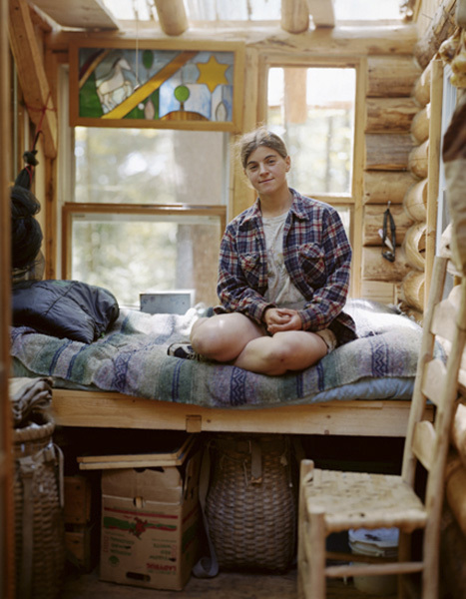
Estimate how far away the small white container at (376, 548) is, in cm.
233.0
